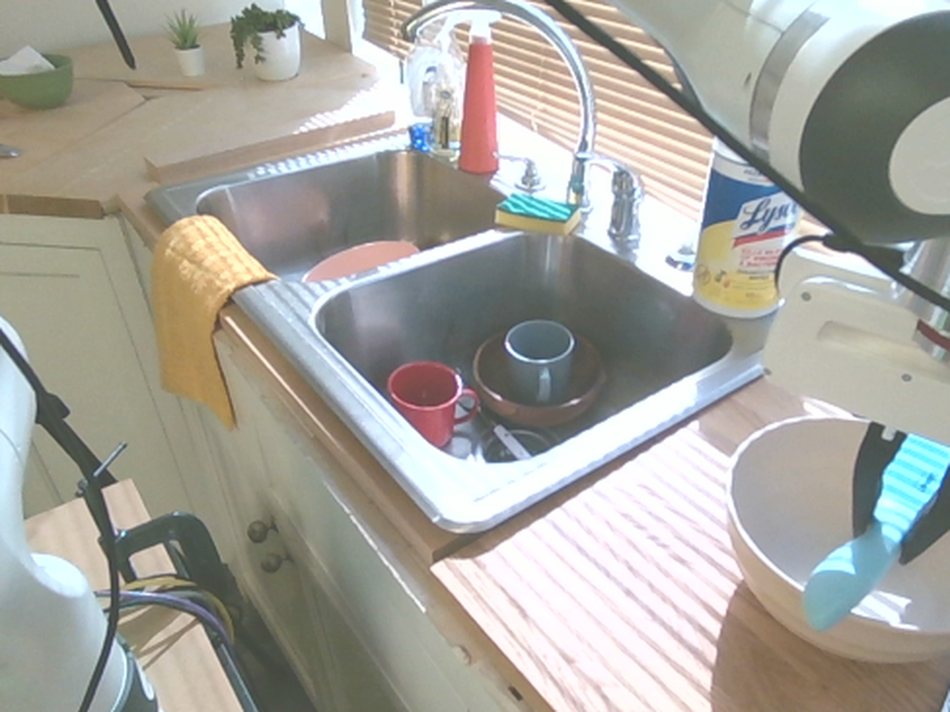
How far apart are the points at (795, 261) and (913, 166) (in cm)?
15.4
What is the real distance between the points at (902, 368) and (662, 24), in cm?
21.3
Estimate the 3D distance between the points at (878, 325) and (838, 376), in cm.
3.9
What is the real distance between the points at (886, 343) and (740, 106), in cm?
15.6
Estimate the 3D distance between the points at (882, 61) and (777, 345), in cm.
20.1
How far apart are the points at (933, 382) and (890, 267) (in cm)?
6.3
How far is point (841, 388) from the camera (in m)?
0.423
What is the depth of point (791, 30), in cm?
29.9
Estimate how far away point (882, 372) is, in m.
0.405
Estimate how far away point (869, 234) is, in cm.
29.5
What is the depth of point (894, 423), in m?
0.415
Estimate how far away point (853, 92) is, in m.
0.264
